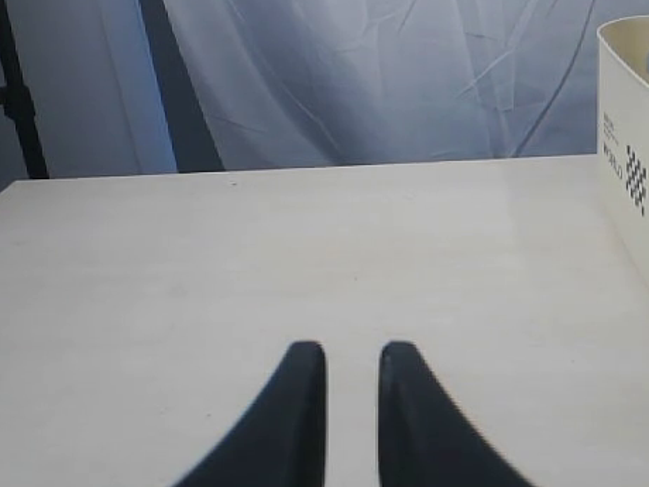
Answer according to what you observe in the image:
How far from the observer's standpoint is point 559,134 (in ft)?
2.637

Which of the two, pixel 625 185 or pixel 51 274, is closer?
pixel 625 185

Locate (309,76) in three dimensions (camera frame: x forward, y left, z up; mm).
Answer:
(855, 18, 207)

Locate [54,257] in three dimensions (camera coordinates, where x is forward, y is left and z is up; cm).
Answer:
(59.3, 22.5, -1.1)

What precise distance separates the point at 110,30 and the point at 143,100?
114 millimetres

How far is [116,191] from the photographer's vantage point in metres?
0.700

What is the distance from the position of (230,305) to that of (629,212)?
0.282 m

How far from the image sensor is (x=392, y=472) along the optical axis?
0.097 m

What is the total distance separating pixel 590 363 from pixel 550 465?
84mm

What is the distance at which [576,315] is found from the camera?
1.475 feet

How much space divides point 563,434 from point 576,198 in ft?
0.901

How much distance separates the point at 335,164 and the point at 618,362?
1.851 ft

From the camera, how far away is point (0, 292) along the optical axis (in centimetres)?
55.1

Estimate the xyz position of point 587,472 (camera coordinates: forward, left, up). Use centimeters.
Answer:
(34.4, -12.8, -11.1)

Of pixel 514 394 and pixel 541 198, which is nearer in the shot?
pixel 514 394

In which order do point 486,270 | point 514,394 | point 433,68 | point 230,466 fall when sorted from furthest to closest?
point 433,68 > point 486,270 > point 514,394 > point 230,466

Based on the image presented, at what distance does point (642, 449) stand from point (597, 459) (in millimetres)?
24

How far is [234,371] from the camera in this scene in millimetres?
437

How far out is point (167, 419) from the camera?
40.8cm

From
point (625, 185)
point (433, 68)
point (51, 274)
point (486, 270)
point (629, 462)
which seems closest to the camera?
point (629, 462)

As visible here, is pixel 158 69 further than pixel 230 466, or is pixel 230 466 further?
pixel 158 69

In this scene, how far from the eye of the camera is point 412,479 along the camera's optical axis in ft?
0.259

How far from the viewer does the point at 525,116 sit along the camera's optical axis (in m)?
0.802
